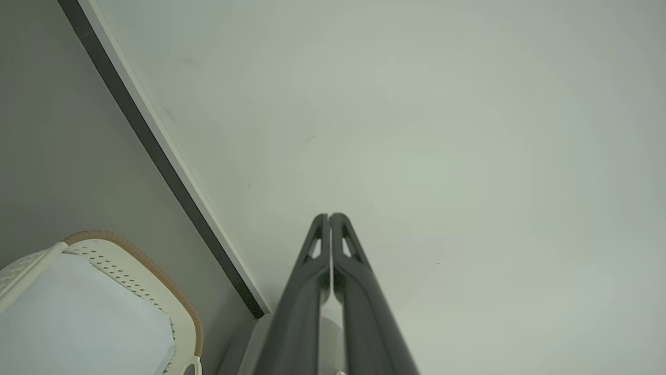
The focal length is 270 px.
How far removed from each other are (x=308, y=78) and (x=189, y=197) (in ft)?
1.350

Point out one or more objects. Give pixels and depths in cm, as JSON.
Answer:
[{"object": "wall", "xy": [469, 127], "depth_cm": 54.6}]

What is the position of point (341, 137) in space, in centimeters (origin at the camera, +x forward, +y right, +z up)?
(57.3, 1.8, 10.3)

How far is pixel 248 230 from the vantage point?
0.710 m

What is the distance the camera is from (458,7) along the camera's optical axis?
45.6cm

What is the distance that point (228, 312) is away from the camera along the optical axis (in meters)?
0.760

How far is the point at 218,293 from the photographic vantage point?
2.435 feet

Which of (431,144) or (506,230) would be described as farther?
(506,230)

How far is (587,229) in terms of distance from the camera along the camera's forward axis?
2.086ft

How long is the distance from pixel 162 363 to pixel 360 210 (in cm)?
48.8

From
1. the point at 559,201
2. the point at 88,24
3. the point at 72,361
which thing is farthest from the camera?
the point at 559,201

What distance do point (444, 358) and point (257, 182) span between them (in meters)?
0.870

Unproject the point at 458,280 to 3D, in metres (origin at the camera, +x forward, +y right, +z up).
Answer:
(0.739, 0.342, -0.253)

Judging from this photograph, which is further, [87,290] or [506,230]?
[506,230]

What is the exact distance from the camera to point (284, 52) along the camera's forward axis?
504 mm

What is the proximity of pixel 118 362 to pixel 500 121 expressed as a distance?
0.777m

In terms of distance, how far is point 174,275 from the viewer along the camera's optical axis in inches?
23.98

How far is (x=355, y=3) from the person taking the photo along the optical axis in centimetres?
46.3
